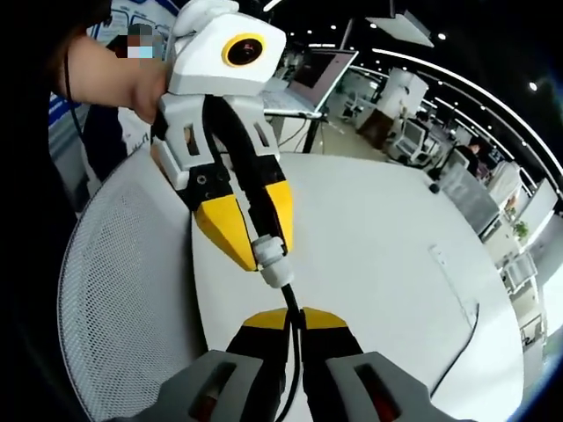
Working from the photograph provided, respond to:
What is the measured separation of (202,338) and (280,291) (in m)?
0.140

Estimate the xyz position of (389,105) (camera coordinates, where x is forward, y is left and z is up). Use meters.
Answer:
(2.521, -1.791, 2.015)

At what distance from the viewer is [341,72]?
1.242ft

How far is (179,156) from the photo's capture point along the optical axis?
0.090 meters

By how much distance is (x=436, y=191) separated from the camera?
2.341ft

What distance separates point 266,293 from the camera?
26.3 cm

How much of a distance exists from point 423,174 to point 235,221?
1151 mm

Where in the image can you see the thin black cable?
(290,301)

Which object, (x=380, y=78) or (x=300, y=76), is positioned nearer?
(x=300, y=76)

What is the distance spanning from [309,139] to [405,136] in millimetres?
2397

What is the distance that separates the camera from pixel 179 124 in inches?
3.63

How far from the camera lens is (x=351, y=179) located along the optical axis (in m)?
0.551

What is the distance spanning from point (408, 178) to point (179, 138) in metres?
0.906

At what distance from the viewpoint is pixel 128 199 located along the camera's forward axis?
0.186m

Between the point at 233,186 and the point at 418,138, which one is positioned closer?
the point at 233,186

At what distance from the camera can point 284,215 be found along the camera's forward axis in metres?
0.125

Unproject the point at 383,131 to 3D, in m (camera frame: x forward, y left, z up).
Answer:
(2.823, -1.719, 1.579)

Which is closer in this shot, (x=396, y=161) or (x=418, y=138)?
(x=418, y=138)
